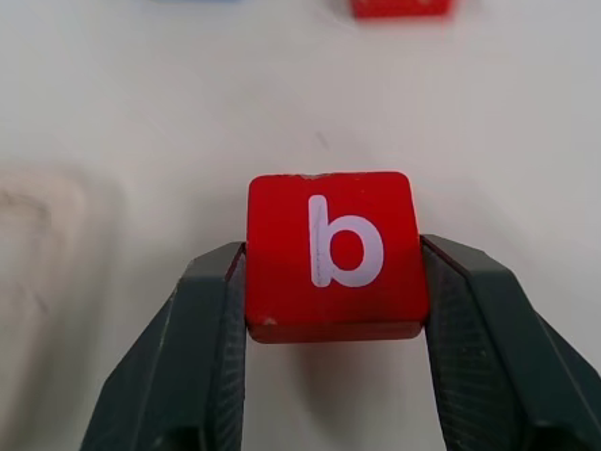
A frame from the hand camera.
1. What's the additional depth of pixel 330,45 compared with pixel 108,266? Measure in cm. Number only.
3.9
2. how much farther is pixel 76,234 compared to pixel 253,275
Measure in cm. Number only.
2.3
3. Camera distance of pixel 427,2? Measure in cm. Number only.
15.4
